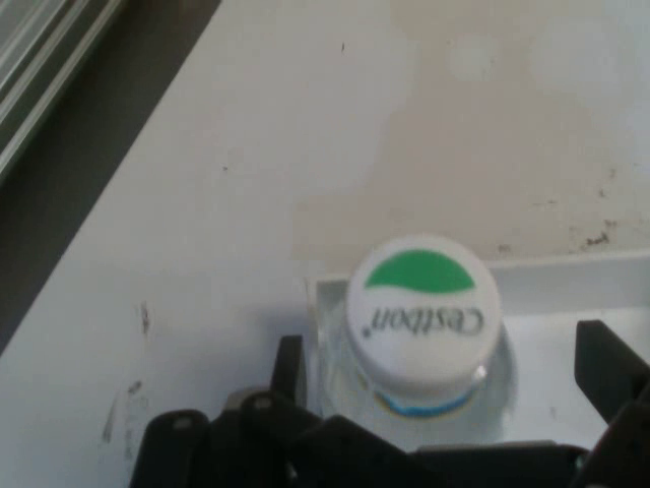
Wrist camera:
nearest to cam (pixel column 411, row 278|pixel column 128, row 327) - pixel column 411, row 278
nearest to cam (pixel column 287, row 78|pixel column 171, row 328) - pixel column 171, row 328
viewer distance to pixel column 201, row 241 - 0.347 m
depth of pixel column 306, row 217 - 0.347 m
